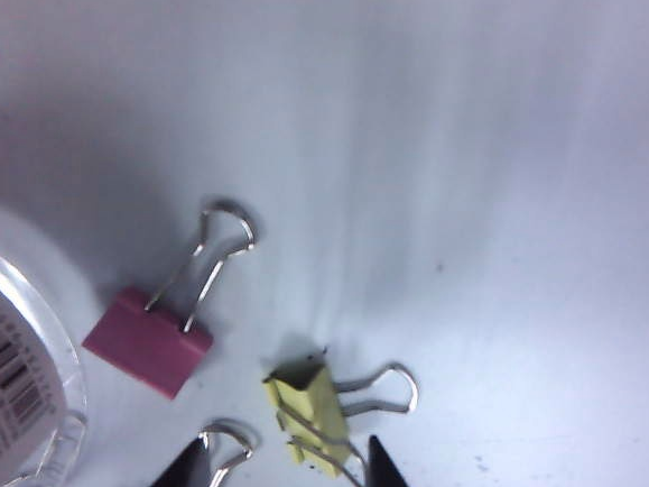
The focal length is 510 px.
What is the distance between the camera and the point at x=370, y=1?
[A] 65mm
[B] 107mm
[B]
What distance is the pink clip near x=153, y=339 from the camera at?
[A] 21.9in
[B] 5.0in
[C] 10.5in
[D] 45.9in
[B]
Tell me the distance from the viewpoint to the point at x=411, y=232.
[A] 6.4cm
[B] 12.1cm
[B]
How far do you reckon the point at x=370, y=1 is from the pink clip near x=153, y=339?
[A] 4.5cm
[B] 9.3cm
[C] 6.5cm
[B]
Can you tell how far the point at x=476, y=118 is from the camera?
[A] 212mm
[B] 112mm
[B]
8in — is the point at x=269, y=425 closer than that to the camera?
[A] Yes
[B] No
[A]
